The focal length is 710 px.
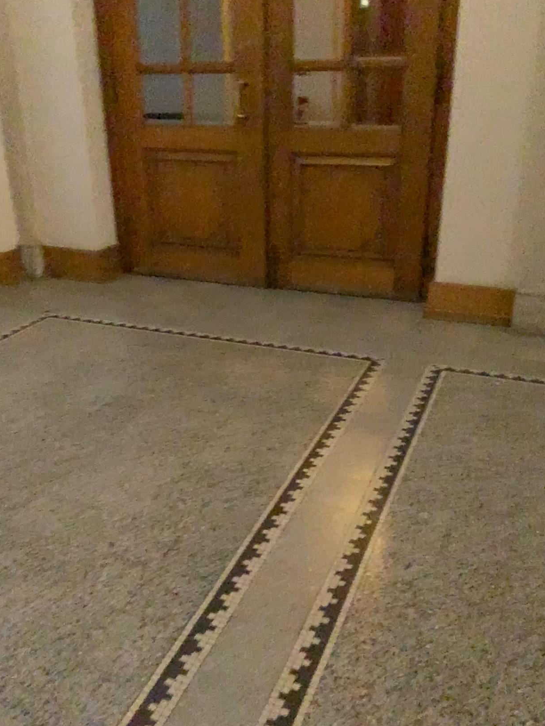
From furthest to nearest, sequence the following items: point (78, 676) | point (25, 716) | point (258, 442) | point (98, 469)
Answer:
1. point (258, 442)
2. point (98, 469)
3. point (78, 676)
4. point (25, 716)

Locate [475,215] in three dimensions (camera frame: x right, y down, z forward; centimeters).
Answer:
(113, -82, 395)

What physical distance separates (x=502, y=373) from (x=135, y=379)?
5.94 ft

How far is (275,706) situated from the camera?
5.56 ft

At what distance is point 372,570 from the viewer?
216 cm

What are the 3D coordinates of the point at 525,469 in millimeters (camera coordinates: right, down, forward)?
(951, 401, 2670)

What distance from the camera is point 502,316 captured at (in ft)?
13.2

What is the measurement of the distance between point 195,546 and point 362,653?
2.15 feet

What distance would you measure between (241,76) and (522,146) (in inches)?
69.8

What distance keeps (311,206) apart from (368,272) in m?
0.57

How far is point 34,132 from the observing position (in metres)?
4.76

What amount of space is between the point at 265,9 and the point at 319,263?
5.14 feet

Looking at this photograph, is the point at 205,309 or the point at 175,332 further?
the point at 205,309

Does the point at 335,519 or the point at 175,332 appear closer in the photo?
the point at 335,519

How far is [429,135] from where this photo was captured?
414 cm

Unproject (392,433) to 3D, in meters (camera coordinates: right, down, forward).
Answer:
(0.50, 0.29, 2.95)

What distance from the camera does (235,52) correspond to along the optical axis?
14.3 ft

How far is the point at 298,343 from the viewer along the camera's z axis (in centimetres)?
390

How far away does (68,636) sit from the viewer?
1906 mm

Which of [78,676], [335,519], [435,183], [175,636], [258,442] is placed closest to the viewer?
[78,676]

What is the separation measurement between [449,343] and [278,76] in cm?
195

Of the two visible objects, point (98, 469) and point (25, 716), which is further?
point (98, 469)

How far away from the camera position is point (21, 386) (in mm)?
3399
